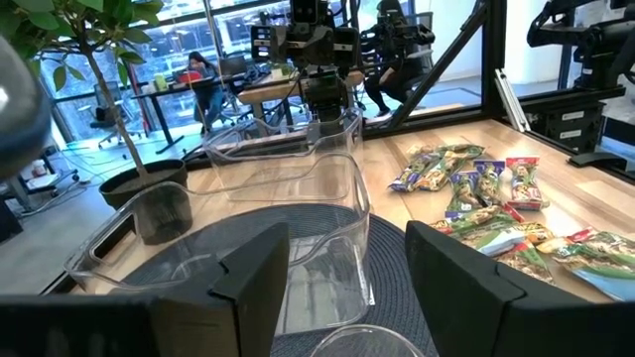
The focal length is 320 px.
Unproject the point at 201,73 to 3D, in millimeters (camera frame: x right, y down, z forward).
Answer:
(-1364, -1249, 3698)

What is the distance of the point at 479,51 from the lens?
70.4 centimetres

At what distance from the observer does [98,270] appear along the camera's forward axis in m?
0.440

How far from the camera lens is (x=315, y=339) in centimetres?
27.3

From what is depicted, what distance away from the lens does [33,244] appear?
2.463 meters

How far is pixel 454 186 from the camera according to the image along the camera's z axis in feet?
1.481

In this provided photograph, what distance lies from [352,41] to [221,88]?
348.2 cm

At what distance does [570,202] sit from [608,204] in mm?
36

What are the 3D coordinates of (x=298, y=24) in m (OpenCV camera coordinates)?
(-0.036, -0.263, 0.535)

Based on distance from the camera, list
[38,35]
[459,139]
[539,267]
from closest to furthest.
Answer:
[539,267]
[38,35]
[459,139]

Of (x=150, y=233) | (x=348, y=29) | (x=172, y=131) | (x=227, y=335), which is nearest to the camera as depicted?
(x=227, y=335)

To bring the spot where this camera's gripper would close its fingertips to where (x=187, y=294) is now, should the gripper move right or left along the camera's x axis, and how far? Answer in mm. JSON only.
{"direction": "left", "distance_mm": 35}

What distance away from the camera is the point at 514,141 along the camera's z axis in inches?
23.19

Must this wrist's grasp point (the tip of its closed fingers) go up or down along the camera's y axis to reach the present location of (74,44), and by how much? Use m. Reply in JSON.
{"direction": "up", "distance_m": 0.191}

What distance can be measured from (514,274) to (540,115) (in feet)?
2.589

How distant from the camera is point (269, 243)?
3.41 inches

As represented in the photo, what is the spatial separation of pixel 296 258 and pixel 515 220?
25.0 cm

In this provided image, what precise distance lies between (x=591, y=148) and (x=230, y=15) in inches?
143.51

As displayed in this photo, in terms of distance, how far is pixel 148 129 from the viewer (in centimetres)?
418.1

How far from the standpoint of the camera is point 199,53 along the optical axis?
363.3 cm

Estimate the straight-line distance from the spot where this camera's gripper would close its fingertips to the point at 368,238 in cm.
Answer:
29.3

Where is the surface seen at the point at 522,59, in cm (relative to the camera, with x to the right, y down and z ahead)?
(206.6, -125.4, 324.6)

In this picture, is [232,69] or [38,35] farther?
[232,69]

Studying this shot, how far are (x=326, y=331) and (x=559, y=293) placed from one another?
24.7cm

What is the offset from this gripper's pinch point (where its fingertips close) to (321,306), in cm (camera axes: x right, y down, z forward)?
(-0.8, 10.0, 19.6)

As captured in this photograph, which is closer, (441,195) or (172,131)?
(441,195)

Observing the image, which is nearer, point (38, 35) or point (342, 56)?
point (38, 35)
